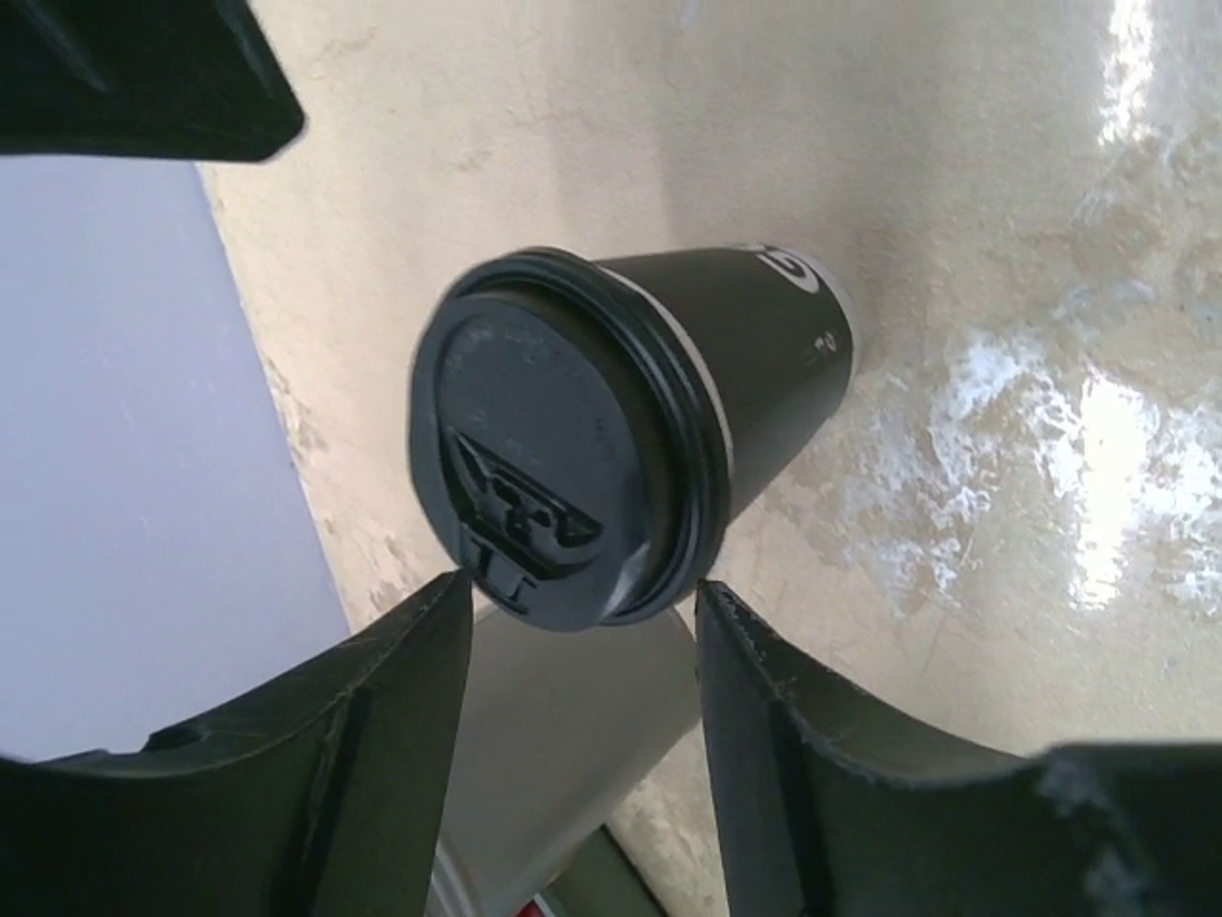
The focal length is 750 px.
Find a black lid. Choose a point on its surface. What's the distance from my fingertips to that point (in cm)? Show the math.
Where the fingertips would meet: pixel (581, 587), depth: about 14.8 cm
Black lid: pixel (541, 457), depth: about 16.2 cm
Ahead = object depth - fingertip depth = 16.2 - 14.8 = 1.4 cm
Right of the fingertips: about -1.0 cm
Down from the fingertips: about -2.6 cm
Straight-line distance = sqrt(ahead^2 + right^2 + down^2) = sqrt(1.4^2 + (-1.0)^2 + (-2.6)^2) = 3.1 cm
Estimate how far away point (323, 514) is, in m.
0.532
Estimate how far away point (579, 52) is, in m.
0.254
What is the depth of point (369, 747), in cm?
8.2
